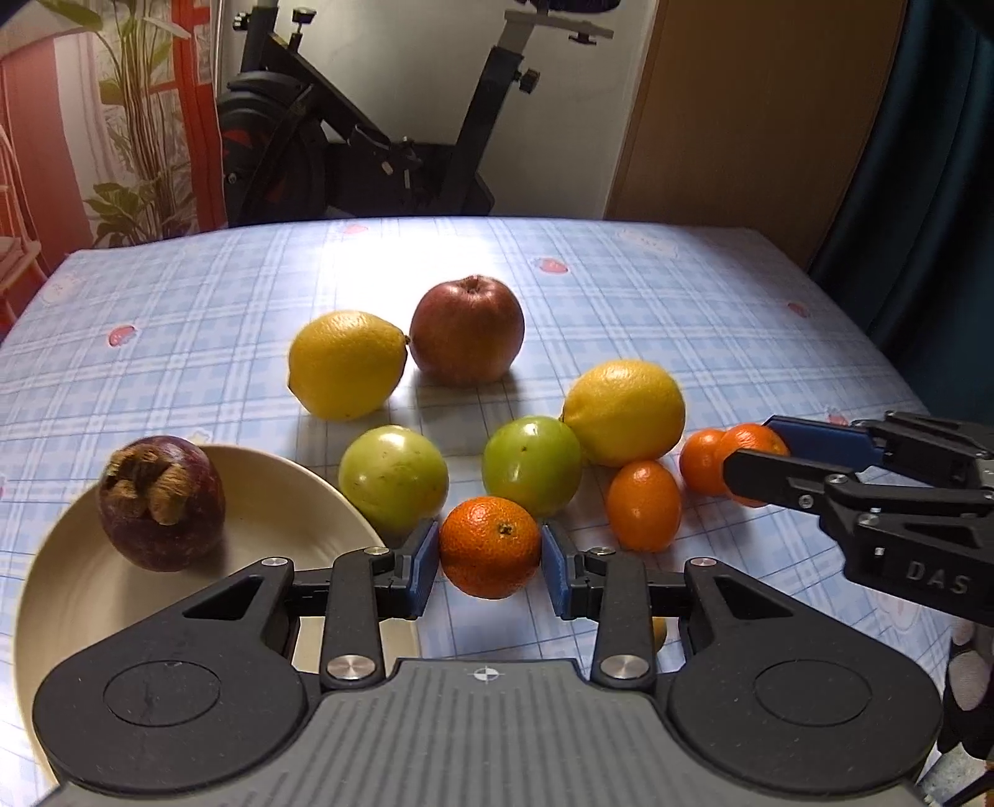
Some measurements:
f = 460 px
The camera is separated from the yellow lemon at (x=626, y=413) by 0.21 metres.
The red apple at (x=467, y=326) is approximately 0.06 metres in width.
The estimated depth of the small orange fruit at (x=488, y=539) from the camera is 0.14 metres.
